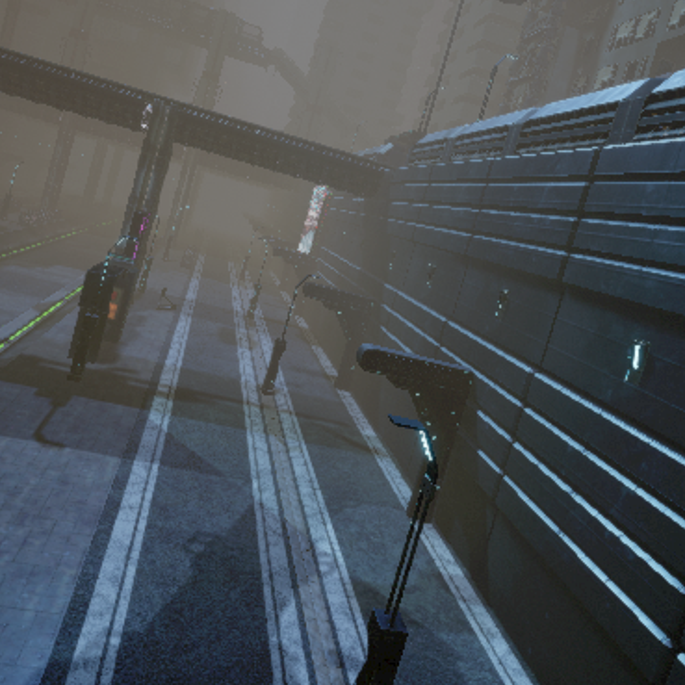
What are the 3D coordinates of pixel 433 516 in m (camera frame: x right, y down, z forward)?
(2.87, 5.36, 20.31)

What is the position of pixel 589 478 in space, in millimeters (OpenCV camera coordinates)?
(5146, 2689, 13258)

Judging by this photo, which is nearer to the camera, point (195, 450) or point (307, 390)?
point (195, 450)

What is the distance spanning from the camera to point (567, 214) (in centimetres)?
1594

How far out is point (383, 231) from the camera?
31335 mm

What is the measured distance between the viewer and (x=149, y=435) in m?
19.7

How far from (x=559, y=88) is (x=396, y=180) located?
2113cm

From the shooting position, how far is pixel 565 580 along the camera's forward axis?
44.3ft

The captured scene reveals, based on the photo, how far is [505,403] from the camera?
55.2 ft

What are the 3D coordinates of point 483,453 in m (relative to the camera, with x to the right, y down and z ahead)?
(3.94, 2.95, 17.61)

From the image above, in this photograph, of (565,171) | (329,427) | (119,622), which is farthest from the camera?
(329,427)

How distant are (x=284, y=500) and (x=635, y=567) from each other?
9612 mm

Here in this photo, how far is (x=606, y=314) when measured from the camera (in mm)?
13848

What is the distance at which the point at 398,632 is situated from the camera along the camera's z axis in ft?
32.8

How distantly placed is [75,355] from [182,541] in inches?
393

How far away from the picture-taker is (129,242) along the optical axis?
28436 mm

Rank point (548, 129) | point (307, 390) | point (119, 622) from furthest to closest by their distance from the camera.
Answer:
point (307, 390) > point (548, 129) > point (119, 622)

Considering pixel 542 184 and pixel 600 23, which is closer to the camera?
pixel 542 184

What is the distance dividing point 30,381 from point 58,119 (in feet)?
166

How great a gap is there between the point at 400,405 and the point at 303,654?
42.2 feet

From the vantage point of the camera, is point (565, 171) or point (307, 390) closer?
point (565, 171)

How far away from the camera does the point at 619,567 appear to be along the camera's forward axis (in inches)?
478

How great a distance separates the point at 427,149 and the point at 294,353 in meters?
14.3
